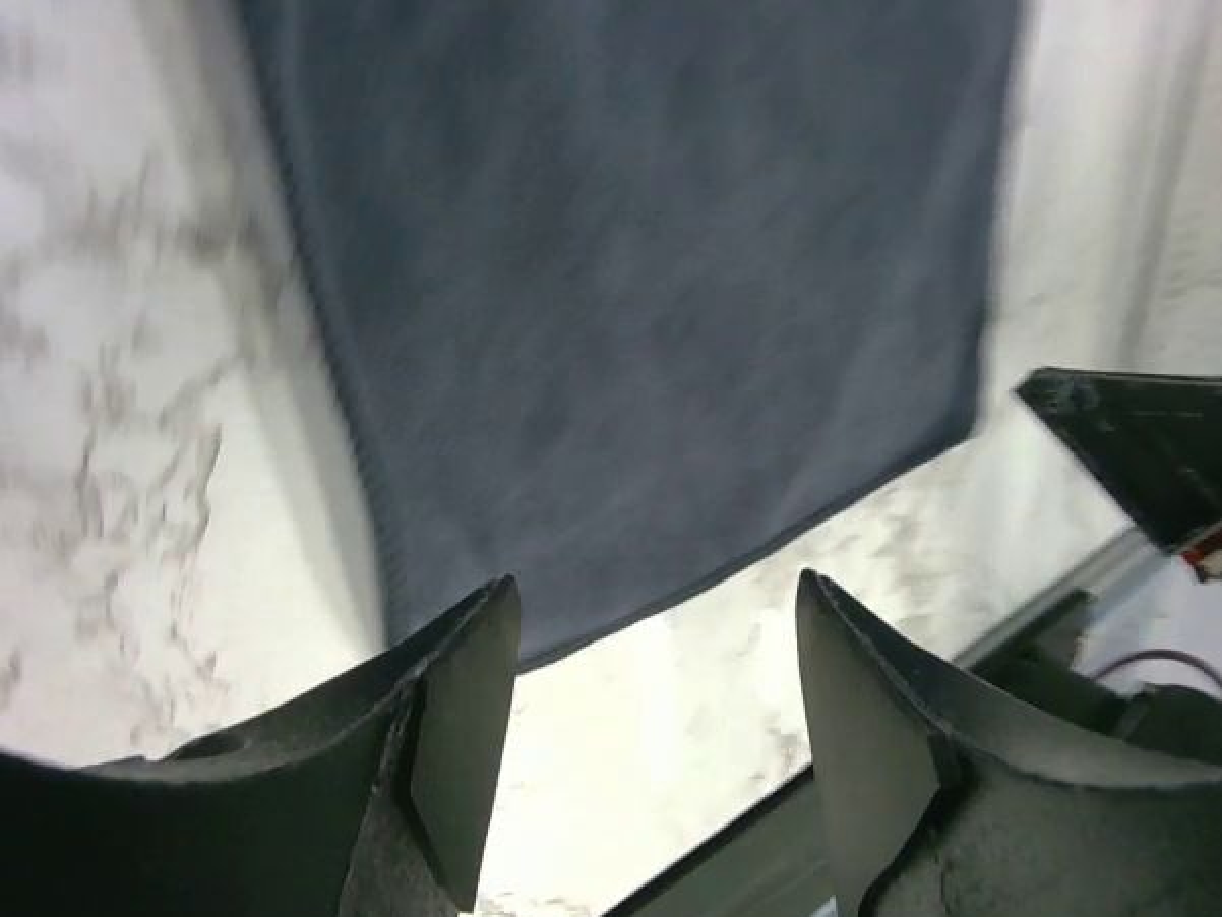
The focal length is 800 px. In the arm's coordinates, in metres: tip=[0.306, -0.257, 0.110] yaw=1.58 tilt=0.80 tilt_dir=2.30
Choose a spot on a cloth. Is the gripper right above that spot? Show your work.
Cloth: pixel (643, 255)
Where the gripper would land: (438, 454)
Error right in the picture: about 0.066 m
Error up in the picture: about 0.049 m
Picture right, in the arm's axes = (cos(yaw), sin(yaw)) = (cos(1.58), sin(1.58)) = (-0.009, 1.000)
Picture up, in the arm's axes = (-sin(yaw), cos(yaw)) = (-1.000, -0.009)
Move = error right * picture right + error up * picture up = 0.066 * (-0.009, 1.000) + 0.049 * (-1.000, -0.009) = (-0.050, 0.066) m
Goal = tip + move = (0.306, -0.257) + (-0.050, 0.066) = (0.256, -0.191) m
Distance to move = sqrt((-0.050)^2 + 0.066^2) = 0.083 m
Lined up (within 0.02 m)? 0.083 >= 0.02, so no
